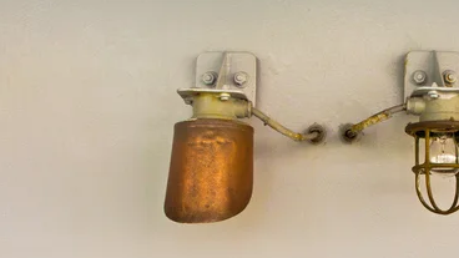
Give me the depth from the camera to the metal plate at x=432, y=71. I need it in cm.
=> 124.9 cm
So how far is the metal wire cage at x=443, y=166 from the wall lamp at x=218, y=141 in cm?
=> 38.7 cm
